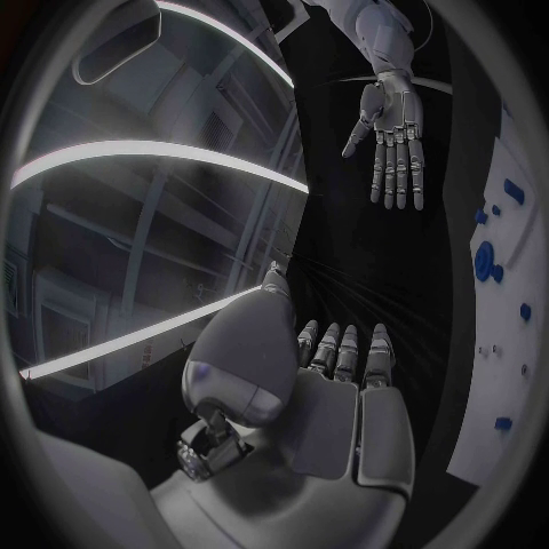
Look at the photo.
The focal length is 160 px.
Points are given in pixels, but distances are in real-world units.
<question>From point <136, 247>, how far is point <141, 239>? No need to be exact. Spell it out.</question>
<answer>Nine centimetres.</answer>
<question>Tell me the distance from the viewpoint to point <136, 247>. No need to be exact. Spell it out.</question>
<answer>One hundred thirty-eight centimetres.</answer>
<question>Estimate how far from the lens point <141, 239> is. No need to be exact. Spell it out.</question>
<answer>One hundred forty centimetres.</answer>
